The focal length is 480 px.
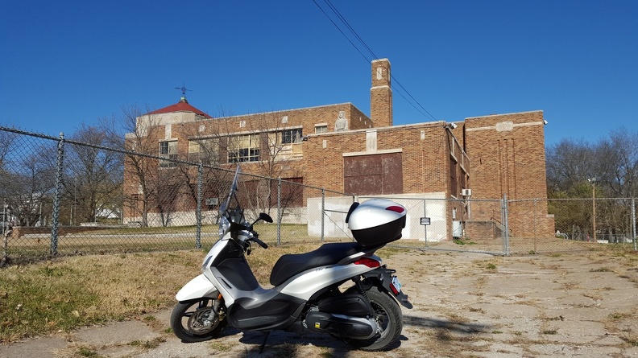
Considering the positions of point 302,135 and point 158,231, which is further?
point 302,135

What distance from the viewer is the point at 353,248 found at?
4.53 m

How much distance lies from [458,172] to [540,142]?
8636mm

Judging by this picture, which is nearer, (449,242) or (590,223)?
(449,242)

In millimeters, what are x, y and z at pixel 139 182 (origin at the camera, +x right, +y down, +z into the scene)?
(-12120, 218, 32688)

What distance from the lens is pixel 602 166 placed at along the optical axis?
56.2 m

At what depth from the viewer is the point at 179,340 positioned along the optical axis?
4.98 metres

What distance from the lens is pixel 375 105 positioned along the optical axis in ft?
120

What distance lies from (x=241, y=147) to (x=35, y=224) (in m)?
29.4

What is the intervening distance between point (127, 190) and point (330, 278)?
107 feet

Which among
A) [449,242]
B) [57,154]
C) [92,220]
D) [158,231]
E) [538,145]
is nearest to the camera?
[57,154]

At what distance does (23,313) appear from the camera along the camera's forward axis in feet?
16.8

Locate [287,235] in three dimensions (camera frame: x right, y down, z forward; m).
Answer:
(-1.32, 2.41, 20.64)

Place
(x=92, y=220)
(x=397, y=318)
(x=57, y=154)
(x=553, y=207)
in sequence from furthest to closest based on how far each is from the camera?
(x=553, y=207), (x=92, y=220), (x=57, y=154), (x=397, y=318)

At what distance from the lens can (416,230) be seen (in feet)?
77.0

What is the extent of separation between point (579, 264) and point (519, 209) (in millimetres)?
24571

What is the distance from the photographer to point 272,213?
32.3 metres

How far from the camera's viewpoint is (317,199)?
2553 centimetres

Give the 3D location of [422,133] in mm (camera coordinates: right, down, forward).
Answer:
(5337, -2367, 24922)

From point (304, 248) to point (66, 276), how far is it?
261 inches

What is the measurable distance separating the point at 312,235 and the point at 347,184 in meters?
4.56

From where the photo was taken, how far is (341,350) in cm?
464
